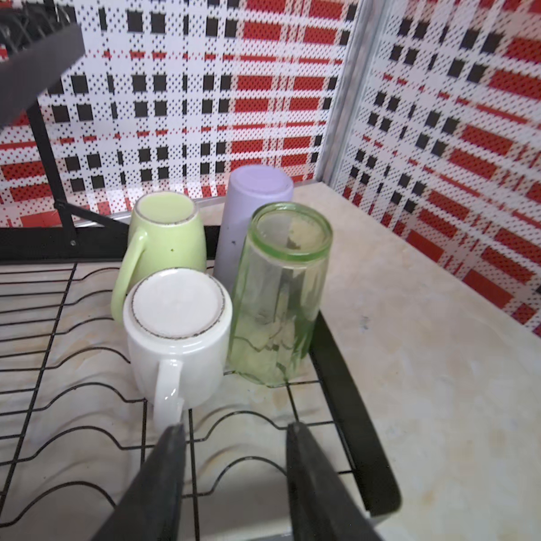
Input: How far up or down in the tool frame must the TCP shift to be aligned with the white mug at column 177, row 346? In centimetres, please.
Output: Move 5.0cm down.
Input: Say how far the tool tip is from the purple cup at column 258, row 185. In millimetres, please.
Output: 218mm, roughly.
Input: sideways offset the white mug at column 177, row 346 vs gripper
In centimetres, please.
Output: My estimate is 3.8cm to the left.
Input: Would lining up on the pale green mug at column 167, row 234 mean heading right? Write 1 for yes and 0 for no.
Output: 0
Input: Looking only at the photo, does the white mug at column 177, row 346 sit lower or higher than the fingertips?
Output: The white mug at column 177, row 346 is higher in the photo.
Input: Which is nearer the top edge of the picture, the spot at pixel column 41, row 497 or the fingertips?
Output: The fingertips are nearer the top of the picture than the spot at pixel column 41, row 497.
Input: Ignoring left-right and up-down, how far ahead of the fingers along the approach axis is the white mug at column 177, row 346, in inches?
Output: 3.9in.
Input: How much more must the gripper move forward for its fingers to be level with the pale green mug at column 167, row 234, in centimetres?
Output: 18.7cm or so.
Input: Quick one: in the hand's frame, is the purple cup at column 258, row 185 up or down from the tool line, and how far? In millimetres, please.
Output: It's 26mm up.
